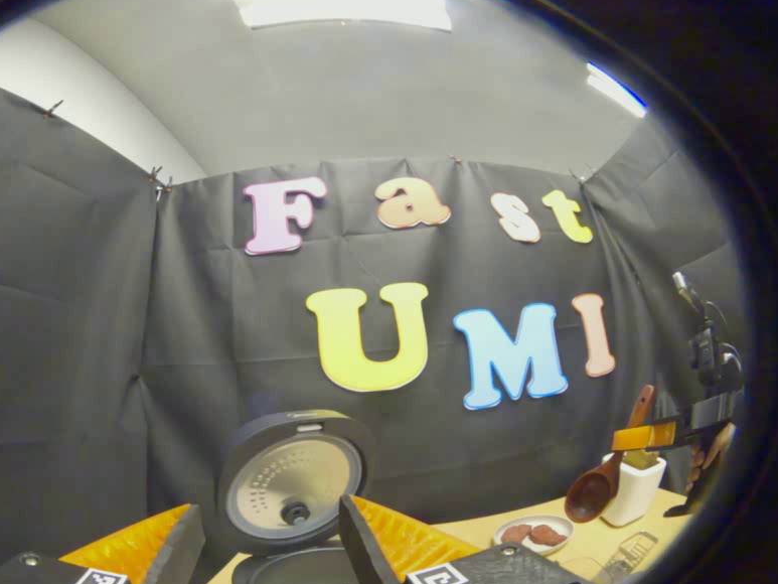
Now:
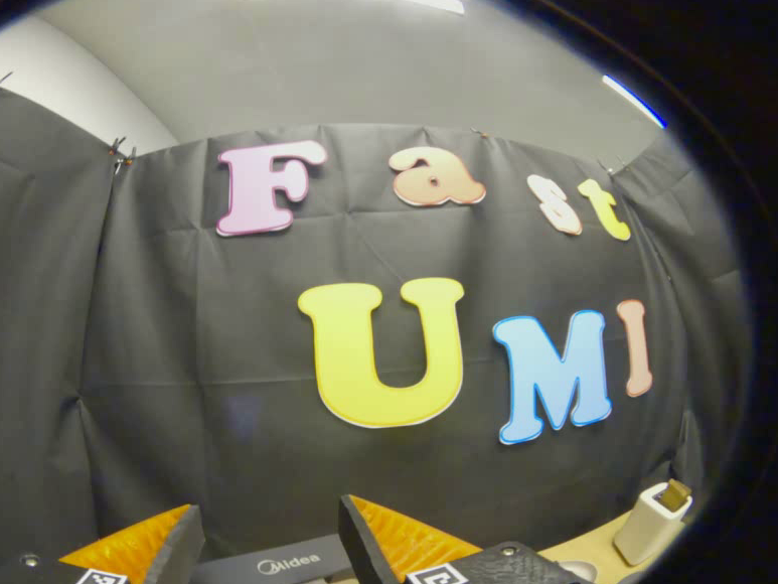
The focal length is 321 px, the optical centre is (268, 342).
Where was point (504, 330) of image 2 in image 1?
[463, 320]
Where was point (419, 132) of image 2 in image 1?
[401, 163]
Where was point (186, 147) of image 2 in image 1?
[216, 180]
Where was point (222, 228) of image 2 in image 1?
[249, 248]
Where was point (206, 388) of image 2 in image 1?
[240, 365]
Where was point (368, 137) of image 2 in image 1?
[360, 171]
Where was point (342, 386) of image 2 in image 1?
[338, 361]
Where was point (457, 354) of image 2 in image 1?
[423, 338]
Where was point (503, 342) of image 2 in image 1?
[462, 330]
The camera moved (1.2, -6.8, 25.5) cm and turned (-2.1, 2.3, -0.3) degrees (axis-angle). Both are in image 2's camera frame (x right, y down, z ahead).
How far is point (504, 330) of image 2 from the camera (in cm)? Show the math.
Match in image 1: (463, 320)
Lens distortion: too large to triangulate
Depth ≈ 56.0 cm
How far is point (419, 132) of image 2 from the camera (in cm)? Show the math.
Match in image 1: (401, 163)
Lens distortion: too large to triangulate
Depth ≈ 72.7 cm
